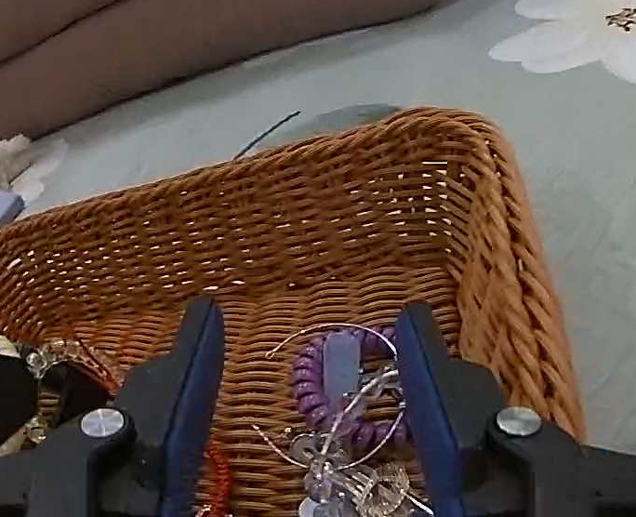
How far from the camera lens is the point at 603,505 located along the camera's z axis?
7.1cm

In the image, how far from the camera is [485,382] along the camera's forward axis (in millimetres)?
96

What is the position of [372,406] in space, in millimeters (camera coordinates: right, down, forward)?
(17, 47, 177)

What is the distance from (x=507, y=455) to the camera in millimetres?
79

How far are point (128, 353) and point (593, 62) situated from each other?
326 mm

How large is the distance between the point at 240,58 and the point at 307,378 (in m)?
0.445

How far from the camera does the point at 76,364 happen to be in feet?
0.712

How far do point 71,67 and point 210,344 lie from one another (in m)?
0.569

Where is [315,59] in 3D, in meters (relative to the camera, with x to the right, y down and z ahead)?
(-0.002, -0.179, 0.496)

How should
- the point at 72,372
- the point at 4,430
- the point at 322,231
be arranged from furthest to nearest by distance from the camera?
the point at 322,231, the point at 72,372, the point at 4,430

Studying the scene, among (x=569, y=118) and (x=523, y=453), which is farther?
(x=569, y=118)

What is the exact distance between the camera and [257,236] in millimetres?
263

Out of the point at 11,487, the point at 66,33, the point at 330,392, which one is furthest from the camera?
the point at 66,33

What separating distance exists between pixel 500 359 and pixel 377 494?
0.180ft

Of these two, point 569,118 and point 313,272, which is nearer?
point 313,272

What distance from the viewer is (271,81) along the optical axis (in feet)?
1.621

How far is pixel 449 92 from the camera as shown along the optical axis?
36.6 cm

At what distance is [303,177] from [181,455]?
6.94 inches

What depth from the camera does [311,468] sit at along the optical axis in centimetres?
17.4

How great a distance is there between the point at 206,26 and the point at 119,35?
101mm

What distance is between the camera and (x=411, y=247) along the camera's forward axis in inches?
9.66

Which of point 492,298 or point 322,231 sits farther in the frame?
point 322,231

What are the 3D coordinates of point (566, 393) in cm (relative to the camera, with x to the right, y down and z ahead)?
(5.5, 3.2, 11.8)
